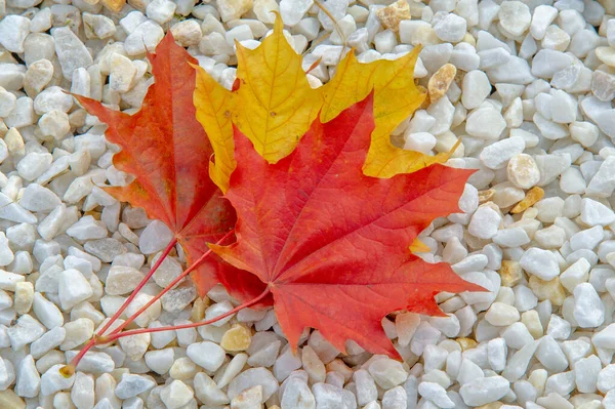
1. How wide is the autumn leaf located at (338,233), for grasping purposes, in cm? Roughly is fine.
11 cm
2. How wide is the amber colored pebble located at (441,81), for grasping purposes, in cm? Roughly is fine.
1 cm
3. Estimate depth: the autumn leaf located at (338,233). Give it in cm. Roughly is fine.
47 cm
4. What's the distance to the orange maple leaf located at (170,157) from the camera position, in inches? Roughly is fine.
19 in
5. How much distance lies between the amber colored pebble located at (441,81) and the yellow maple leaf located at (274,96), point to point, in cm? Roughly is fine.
9 cm
